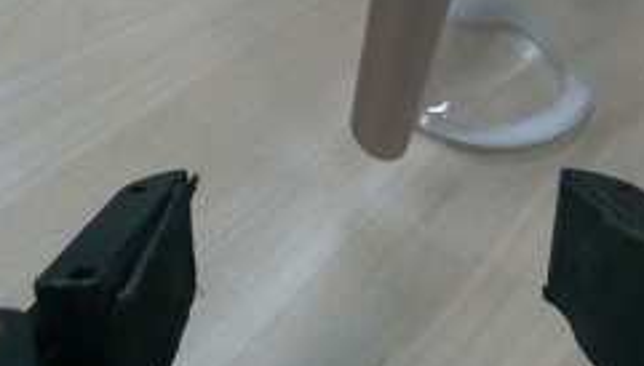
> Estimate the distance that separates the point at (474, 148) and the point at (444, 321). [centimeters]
About 6.1 centimeters
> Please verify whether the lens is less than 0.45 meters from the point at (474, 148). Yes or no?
Yes
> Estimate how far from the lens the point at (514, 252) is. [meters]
About 0.167 meters
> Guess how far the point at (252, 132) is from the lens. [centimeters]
About 19.0 centimeters
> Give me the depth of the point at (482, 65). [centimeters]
About 21.2 centimeters
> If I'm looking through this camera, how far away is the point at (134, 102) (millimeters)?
About 195 millimeters
